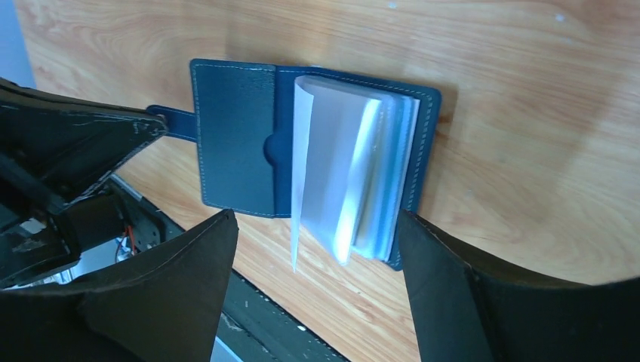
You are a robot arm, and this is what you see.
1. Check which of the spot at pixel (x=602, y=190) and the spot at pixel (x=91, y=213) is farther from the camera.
The spot at pixel (x=91, y=213)
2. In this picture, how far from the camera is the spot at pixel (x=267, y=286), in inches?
11.6 in
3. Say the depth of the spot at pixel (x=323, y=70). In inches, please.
7.2 in
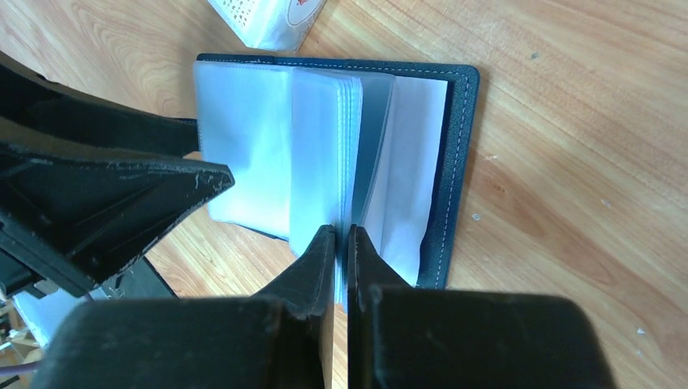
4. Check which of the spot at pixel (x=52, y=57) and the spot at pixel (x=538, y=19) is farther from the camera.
The spot at pixel (x=52, y=57)
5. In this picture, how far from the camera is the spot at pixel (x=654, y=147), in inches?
4.3 in
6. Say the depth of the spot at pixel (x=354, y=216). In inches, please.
5.6 in
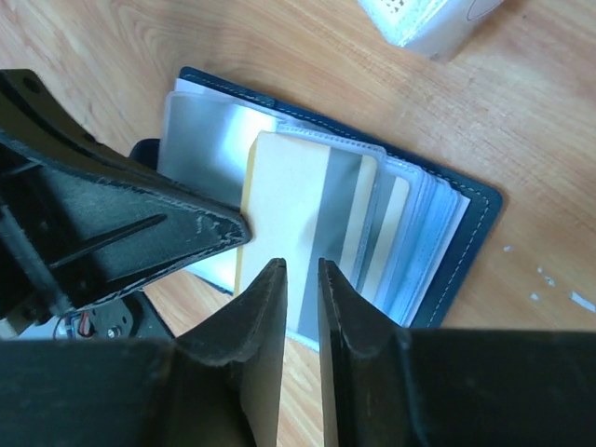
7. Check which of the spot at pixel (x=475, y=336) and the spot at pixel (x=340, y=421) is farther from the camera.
The spot at pixel (x=340, y=421)
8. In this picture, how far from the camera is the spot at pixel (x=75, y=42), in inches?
11.7 in
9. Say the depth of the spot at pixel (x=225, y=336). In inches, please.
3.1 in
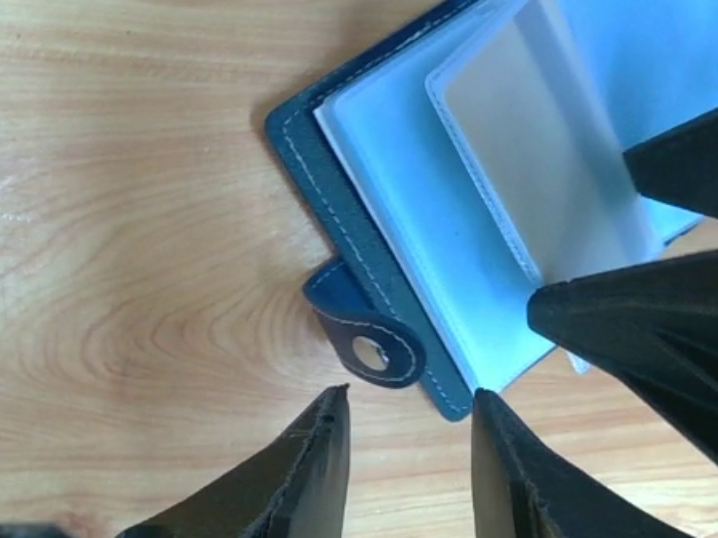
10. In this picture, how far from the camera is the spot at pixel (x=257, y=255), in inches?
7.1 in
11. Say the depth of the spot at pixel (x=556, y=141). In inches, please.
7.2 in
